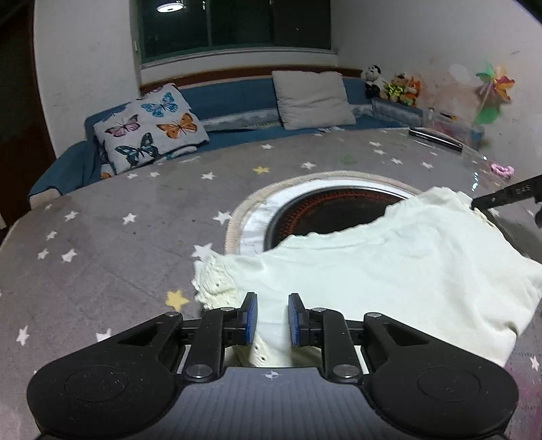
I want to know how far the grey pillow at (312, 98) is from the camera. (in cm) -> About 159.4 centimetres
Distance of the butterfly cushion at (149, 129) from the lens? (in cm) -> About 120.3 centimetres
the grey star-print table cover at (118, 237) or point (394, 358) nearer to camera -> Point (394, 358)
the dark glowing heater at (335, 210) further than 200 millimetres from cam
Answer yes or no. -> Yes
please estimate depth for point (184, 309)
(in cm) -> About 19.2 centimetres
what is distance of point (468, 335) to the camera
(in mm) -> About 143 millimetres
